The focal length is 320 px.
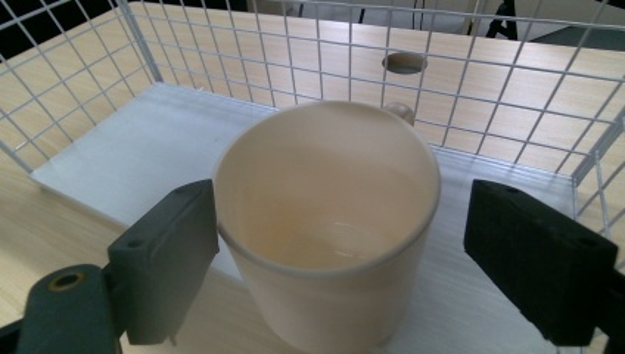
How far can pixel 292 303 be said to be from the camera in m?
0.104

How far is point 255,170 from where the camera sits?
146mm

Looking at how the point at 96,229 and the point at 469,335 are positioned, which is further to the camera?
the point at 96,229

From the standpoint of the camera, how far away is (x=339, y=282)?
92 millimetres

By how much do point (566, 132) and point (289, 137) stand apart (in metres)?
0.247

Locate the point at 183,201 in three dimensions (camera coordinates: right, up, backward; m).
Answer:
(-0.032, -0.006, -0.079)

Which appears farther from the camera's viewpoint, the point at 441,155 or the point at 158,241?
the point at 441,155

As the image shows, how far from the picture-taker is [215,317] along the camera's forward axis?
18.8cm

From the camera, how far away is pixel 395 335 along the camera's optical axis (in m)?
0.158

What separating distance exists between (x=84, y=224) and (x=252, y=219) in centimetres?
17.7

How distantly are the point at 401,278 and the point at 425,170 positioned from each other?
1.60 inches

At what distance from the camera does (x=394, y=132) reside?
0.437 ft

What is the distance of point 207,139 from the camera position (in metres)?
0.279

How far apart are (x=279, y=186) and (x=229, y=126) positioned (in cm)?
14.9

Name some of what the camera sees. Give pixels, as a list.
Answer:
- mesh (472, 81)

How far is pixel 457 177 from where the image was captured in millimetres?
223

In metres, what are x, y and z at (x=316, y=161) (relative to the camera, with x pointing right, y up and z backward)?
(0.002, 0.007, -0.160)
